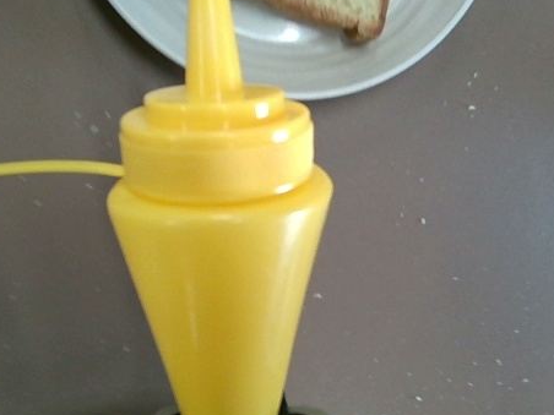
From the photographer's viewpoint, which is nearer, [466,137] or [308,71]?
[308,71]

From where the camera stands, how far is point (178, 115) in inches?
2.73

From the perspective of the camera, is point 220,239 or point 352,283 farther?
point 352,283

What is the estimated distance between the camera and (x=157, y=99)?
0.072m

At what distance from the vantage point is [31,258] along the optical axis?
0.783 ft

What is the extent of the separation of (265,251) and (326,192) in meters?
0.028

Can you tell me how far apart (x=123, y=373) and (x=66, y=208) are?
3.70 inches

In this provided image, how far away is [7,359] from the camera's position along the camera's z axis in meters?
0.244

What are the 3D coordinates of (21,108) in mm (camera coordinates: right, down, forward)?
(-122, -47, 227)

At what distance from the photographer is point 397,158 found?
25.9 cm

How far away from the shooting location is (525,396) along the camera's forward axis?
0.298 metres

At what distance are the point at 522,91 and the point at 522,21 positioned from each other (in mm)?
37

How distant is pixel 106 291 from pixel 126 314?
16 millimetres

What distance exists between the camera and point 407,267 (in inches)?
10.66

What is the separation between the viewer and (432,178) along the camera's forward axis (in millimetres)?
264

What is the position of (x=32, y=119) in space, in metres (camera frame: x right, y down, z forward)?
(-0.117, -0.042, 0.228)

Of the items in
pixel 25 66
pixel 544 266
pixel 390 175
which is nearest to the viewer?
pixel 25 66
